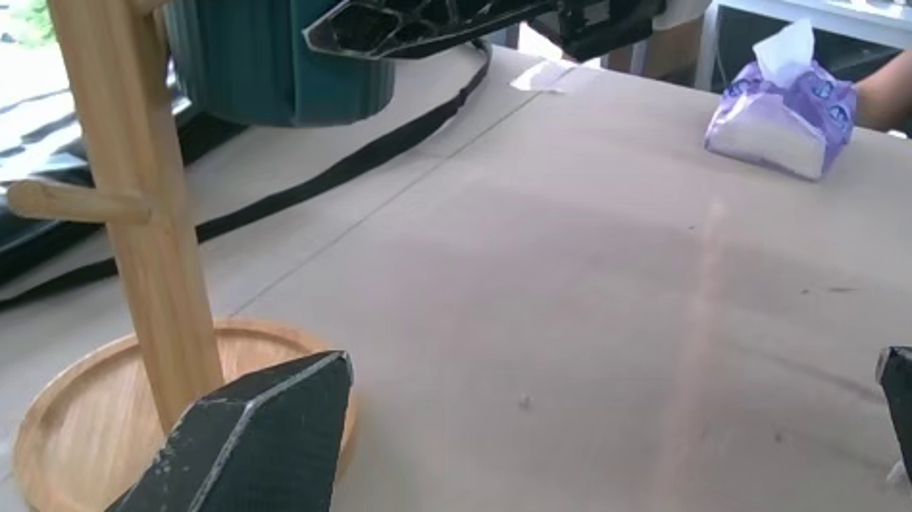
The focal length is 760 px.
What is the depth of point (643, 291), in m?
0.421
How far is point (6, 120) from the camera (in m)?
0.445
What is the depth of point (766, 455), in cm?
32.1
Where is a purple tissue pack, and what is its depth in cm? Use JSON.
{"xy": [780, 114], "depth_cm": 53.7}
